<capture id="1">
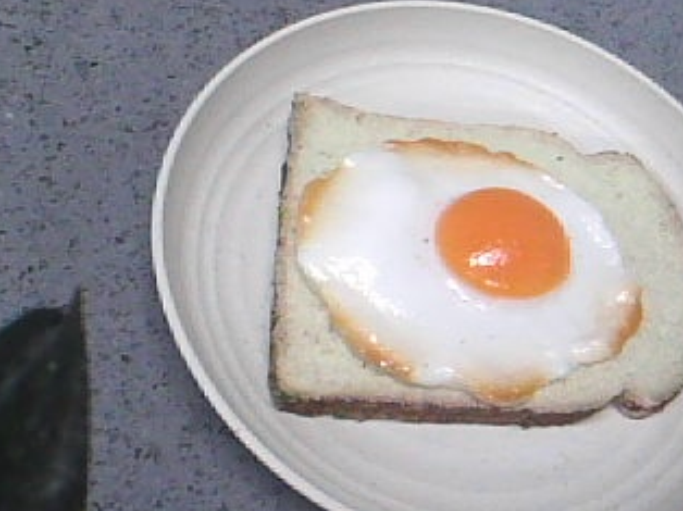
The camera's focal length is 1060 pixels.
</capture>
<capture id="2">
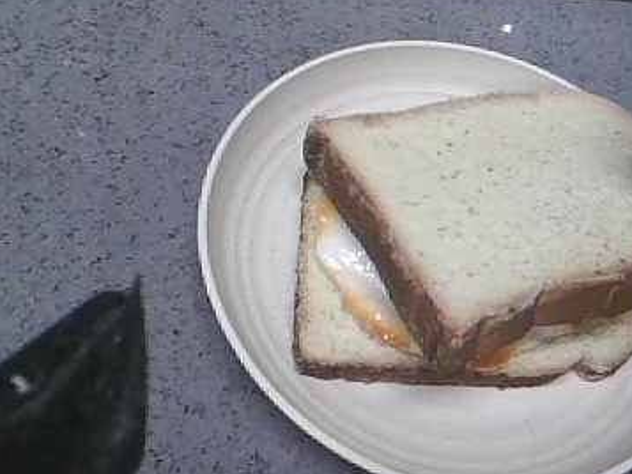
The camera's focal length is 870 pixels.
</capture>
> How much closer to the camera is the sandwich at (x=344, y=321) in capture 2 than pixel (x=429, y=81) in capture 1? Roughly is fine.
8 cm
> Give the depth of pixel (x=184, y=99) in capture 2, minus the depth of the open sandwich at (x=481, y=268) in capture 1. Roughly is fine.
5 cm
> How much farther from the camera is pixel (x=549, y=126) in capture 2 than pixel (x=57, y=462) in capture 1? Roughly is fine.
24 cm
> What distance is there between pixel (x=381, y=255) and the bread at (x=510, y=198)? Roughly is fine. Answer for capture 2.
About 5 cm
